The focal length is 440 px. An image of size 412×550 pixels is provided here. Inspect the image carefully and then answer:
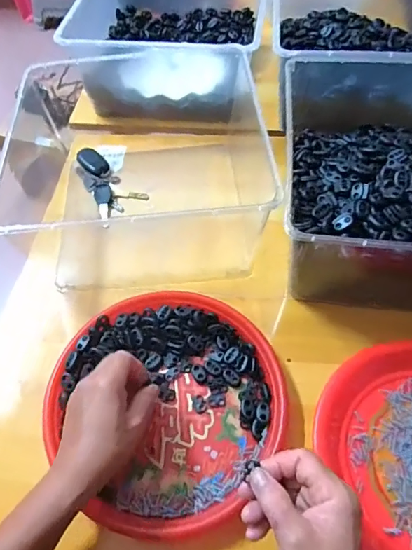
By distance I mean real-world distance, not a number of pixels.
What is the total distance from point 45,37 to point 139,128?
209.2cm

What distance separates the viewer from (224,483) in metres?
0.415

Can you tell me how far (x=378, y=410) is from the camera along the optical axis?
45.8 cm

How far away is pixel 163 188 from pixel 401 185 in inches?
12.81

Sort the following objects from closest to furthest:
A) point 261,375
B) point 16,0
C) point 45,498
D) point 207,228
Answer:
point 45,498 < point 261,375 < point 207,228 < point 16,0

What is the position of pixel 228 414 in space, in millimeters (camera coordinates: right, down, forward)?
(23, 141, 451)

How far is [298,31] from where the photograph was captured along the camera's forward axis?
713 mm

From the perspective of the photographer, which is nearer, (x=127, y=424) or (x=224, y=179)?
(x=127, y=424)

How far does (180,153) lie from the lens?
0.682 meters

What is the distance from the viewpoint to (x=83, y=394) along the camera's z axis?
0.365 meters

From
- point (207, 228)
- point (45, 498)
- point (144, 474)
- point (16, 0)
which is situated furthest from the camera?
point (16, 0)

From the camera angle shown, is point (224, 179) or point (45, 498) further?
point (224, 179)

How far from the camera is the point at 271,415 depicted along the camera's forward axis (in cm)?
43.9

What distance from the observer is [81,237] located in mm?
581

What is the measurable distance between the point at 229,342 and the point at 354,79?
18.20 inches

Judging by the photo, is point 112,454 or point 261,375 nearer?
point 112,454

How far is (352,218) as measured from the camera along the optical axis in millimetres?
440

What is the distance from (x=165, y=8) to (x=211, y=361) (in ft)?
2.814

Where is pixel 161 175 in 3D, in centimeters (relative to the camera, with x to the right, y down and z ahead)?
(-6.8, -15.0, 65.5)

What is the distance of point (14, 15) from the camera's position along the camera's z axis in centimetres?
217.6

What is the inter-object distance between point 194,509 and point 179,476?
0.032 m

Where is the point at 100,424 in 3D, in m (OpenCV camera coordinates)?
(-0.085, 0.120, 0.353)

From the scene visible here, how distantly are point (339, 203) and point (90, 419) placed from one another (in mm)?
317
